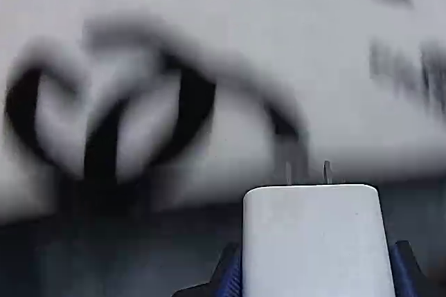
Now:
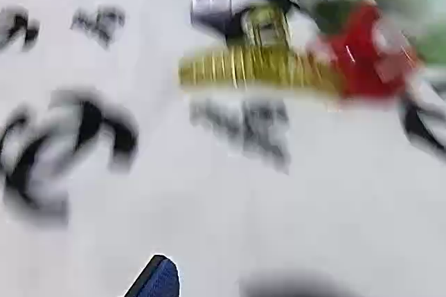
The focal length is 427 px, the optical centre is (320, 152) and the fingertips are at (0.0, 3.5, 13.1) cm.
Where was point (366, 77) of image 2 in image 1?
out of view
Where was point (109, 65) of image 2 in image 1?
out of view
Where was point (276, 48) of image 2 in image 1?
out of view
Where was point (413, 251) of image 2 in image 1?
[239, 10]
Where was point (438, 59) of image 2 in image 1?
out of view
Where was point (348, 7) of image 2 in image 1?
out of view
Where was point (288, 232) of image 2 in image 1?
out of view
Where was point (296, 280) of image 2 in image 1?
[130, 19]
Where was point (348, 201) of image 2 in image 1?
out of view
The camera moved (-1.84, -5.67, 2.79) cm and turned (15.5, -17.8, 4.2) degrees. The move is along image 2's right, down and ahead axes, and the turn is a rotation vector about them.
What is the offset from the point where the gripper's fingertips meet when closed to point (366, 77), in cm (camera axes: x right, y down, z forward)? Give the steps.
In image 1: out of view, so can't triangulate
Depth: about 26.0 cm
Right of the camera = (x - centre x) * depth / focal length = (366 - 320) * 26.0 / 427 = 2.8 cm
Down from the camera = (y - centre y) * depth / focal length = (77 - 152) * 26.0 / 427 = -4.6 cm
Offset = (right, down, depth) - fingertips = (2.8, -4.6, 26.0) - (0.0, 3.5, 13.1) = (2.8, -8.1, 12.9) cm
Between the fingers? no
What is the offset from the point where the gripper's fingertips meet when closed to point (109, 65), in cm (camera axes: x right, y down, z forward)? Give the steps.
In image 1: out of view, so can't triangulate
Depth: about 27.4 cm
Right of the camera: about -15.1 cm
Down from the camera: about -6.2 cm
Offset = (right, down, depth) - fingertips = (-15.1, -6.2, 27.4) - (0.0, 3.5, 13.1) = (-15.1, -9.7, 14.3) cm
Between the fingers? no
